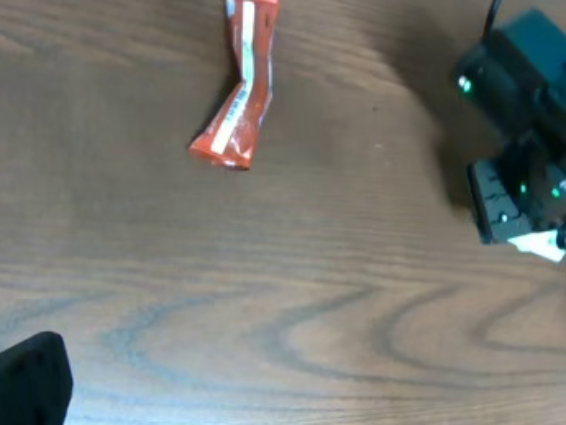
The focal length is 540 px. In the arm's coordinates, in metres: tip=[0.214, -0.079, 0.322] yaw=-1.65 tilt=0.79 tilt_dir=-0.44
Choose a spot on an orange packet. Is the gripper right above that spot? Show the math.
Orange packet: pixel (227, 141)
Where the gripper would land: (167, 330)
Offset right in the image: about 0.031 m
Offset up in the image: about 0.148 m
Image right, in the arm's axes = (cos(yaw), sin(yaw)) = (cos(-1.65), sin(-1.65)) = (-0.079, -0.997)
Image up, in the arm's axes = (-sin(yaw), cos(yaw)) = (0.997, -0.079)
Move = offset right * image right + offset up * image up = 0.031 * (-0.079, -0.997) + 0.148 * (0.997, -0.079) = (0.145, -0.043) m
New position = tip + move = (0.214, -0.079) + (0.145, -0.043) = (0.359, -0.122) m
Length of the move = sqrt(0.145^2 + (-0.043)^2) = 0.151 m
Lined up (within 0.02 m)? 0.151 >= 0.02, so no
